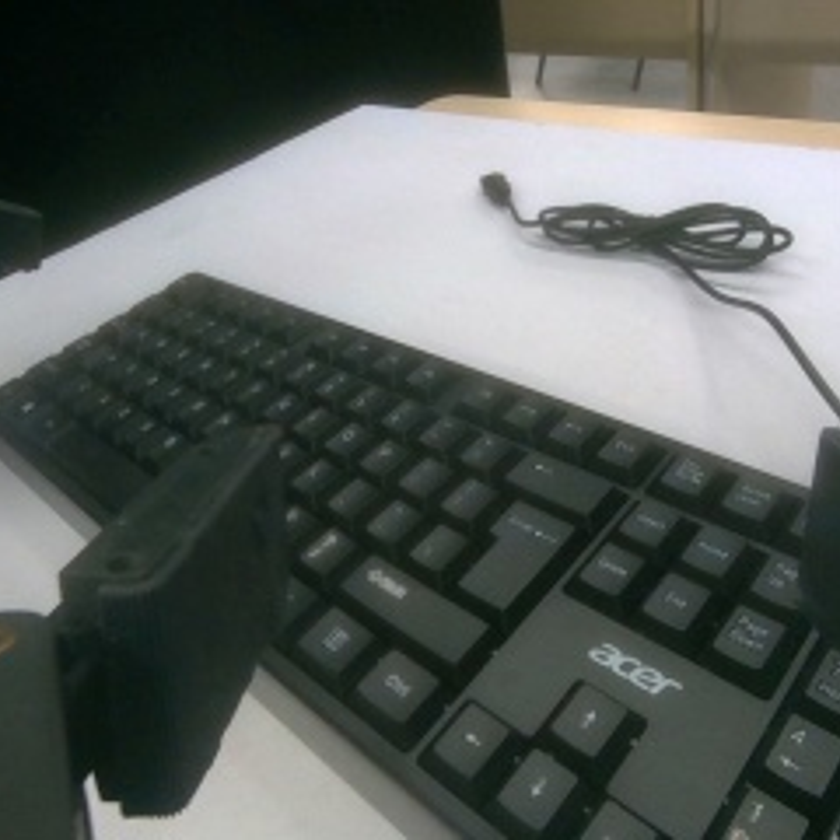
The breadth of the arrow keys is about 1.2 centimeters.
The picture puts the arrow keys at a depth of 17.3 centimeters.
